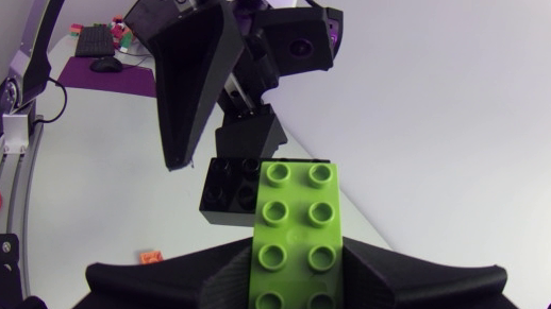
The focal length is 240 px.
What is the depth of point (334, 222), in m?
0.09
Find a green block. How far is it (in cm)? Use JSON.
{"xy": [296, 264], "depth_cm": 8.5}
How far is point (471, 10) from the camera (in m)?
0.50
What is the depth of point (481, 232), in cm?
56.4
